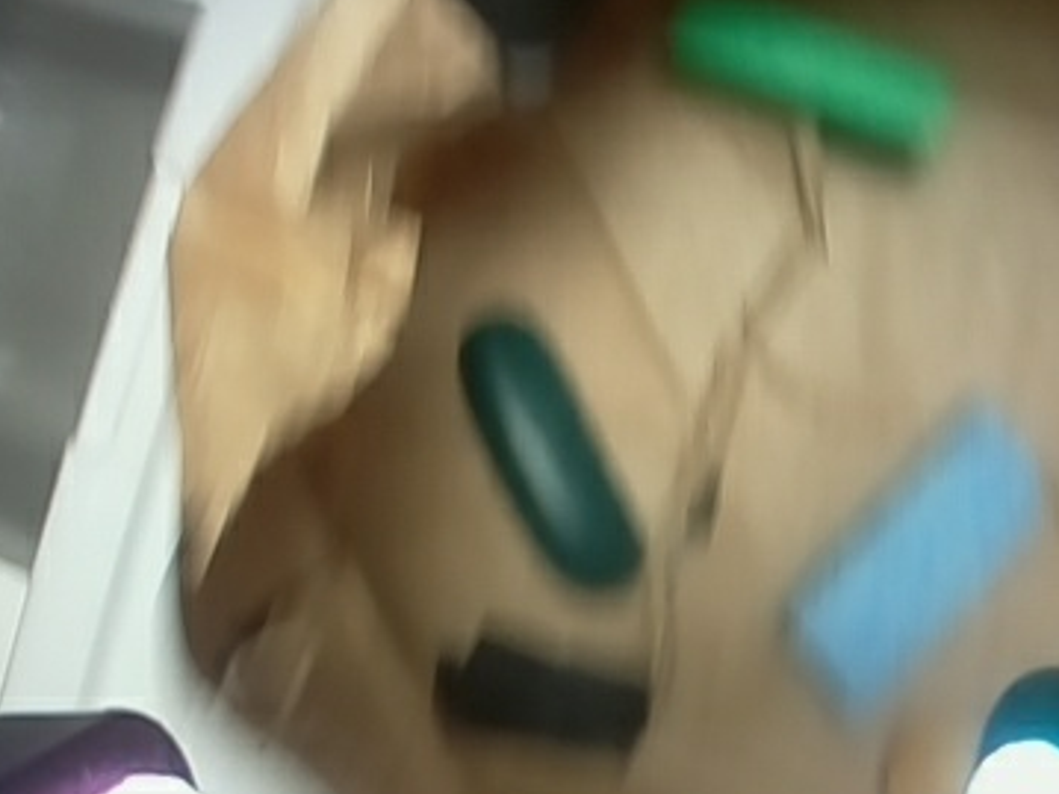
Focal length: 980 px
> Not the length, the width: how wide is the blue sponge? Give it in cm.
It's about 3.2 cm across.
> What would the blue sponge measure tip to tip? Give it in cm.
Probably 7.2 cm.
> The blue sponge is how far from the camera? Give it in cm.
I'd estimate 22.5 cm.
